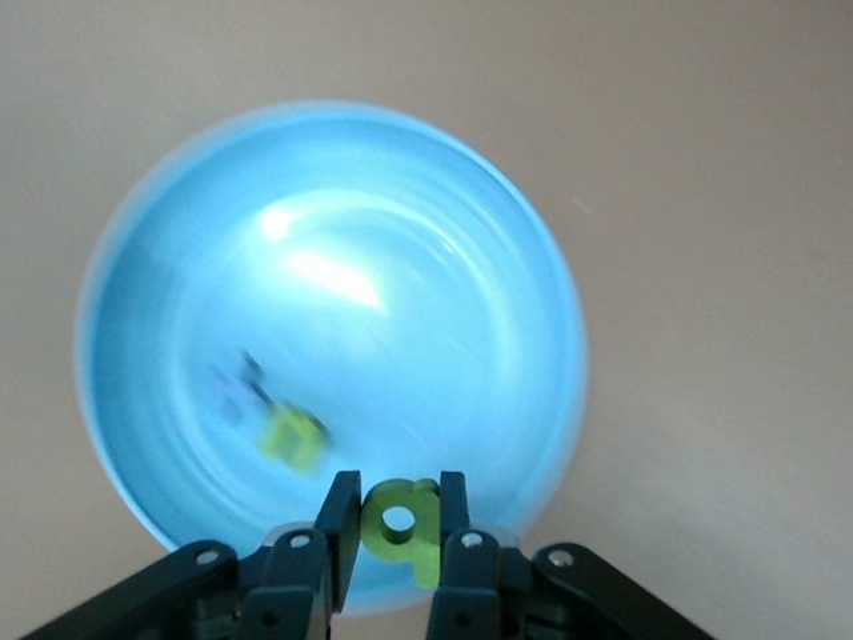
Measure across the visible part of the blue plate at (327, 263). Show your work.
True size ≈ 19.9 cm
Edge pixels: (78, 344), (579, 305)
Apparent size = √((579 − 78)² + (344 − 305)²) = 503 px
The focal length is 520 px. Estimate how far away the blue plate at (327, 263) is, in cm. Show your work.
Distance = focal length × true size / apparent size = 520 × 19.9 / 503 = 20.6 cm
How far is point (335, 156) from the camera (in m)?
0.22
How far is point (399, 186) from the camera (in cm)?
21.9
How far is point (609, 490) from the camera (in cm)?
23.0
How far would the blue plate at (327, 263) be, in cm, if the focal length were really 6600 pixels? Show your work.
Distance = focal length × true size / apparent size = 6600 × 19.9 / 503 = 261.1 cm
